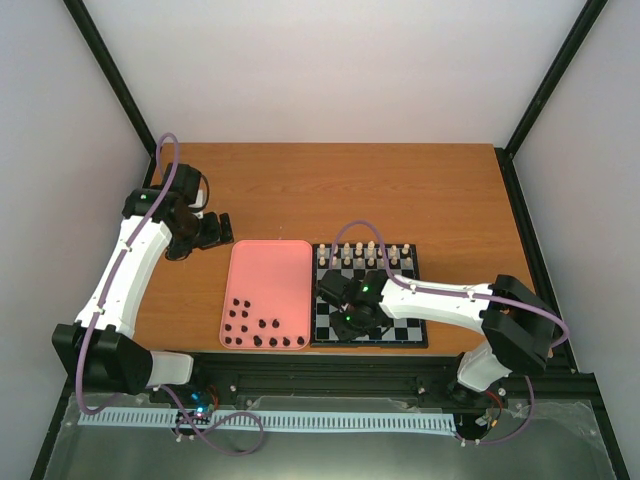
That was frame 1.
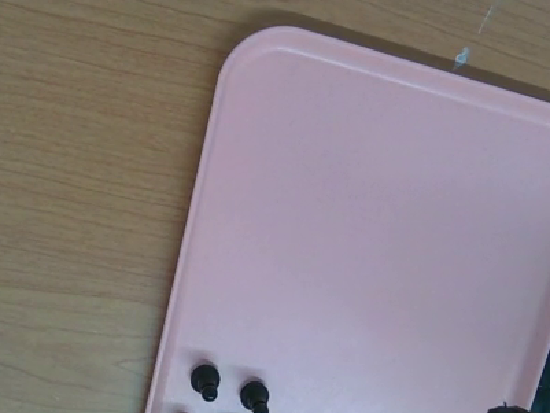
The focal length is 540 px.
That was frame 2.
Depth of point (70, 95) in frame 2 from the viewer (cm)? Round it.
26
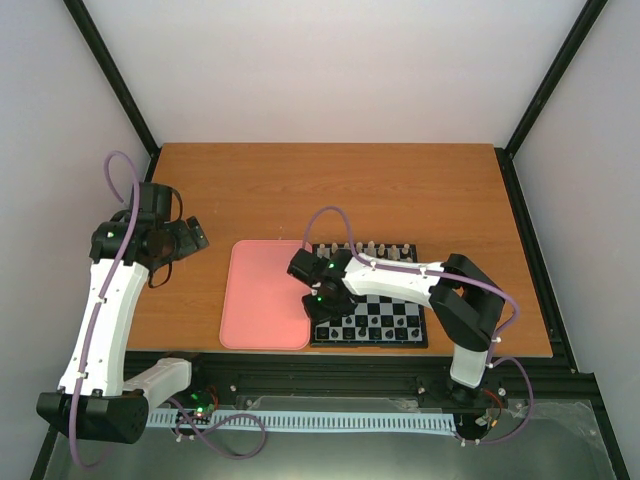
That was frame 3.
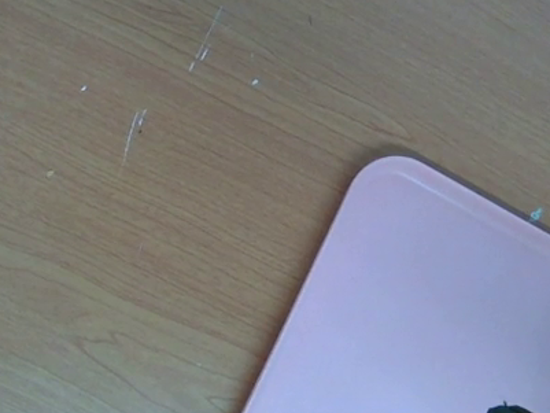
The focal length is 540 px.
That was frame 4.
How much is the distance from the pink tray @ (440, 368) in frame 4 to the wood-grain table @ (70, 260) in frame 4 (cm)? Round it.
24
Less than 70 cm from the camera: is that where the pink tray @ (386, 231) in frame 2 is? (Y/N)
Y
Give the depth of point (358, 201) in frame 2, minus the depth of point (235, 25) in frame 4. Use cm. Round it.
-5
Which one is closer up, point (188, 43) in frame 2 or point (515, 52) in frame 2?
point (188, 43) in frame 2
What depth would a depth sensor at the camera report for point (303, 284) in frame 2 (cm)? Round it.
29
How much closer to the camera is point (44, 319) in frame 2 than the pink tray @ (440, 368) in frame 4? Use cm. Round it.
8
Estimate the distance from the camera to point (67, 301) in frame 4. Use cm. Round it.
30
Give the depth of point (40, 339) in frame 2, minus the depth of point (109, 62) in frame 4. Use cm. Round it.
-6
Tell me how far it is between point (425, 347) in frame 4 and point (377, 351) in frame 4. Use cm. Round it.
3
